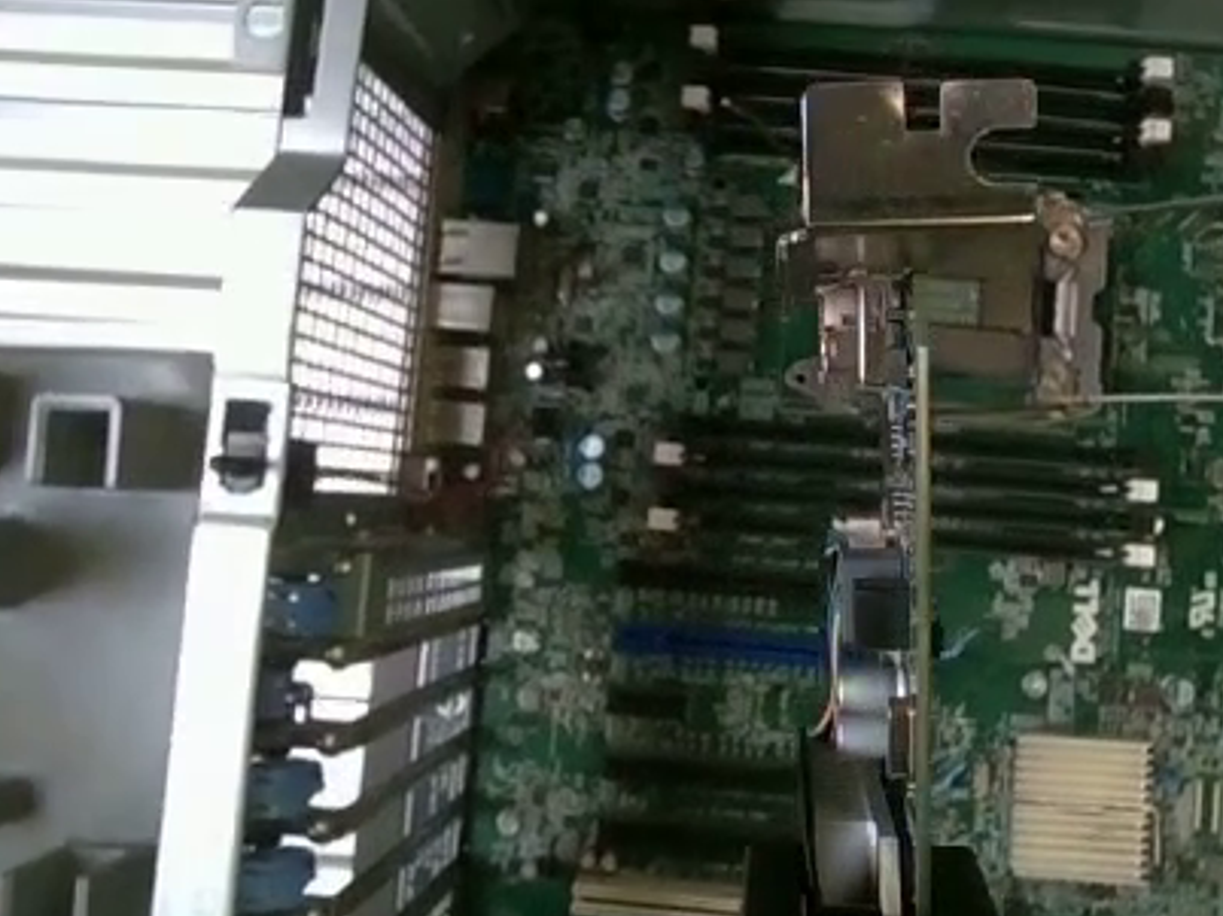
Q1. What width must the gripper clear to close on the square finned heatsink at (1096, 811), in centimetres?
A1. Roughly 4.5 centimetres.

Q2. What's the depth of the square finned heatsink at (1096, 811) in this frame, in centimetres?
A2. Close to 37.6 centimetres.

